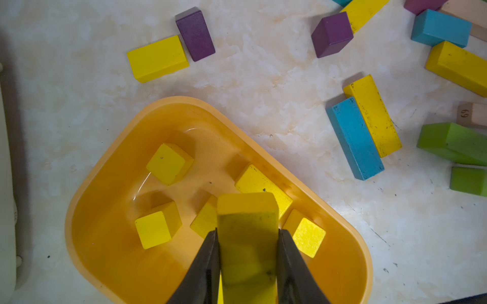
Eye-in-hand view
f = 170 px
### If this photo were flipped top-to-bottom, would the bar at (373, 116) appear to the right or left of the yellow block at (248, 210)?
right

### Sweeping your eyes right to left across the picture, which one do you see second, the bar at (373, 116) or the yellow block at (248, 210)?
the yellow block

### Suppose a laser rangefinder on the camera measures both. Which reflection returns sooner, the bar at (373, 116) or the yellow block at (248, 210)?
the yellow block

